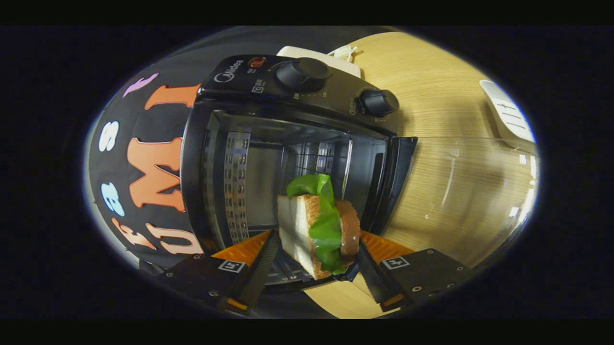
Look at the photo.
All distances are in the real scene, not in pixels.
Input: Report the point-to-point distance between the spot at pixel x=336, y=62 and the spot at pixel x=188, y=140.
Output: Roughly 25.0 cm in a straight line.
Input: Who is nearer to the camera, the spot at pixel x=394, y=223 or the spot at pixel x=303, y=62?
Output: Closer: the spot at pixel x=303, y=62
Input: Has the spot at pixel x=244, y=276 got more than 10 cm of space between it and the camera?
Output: no
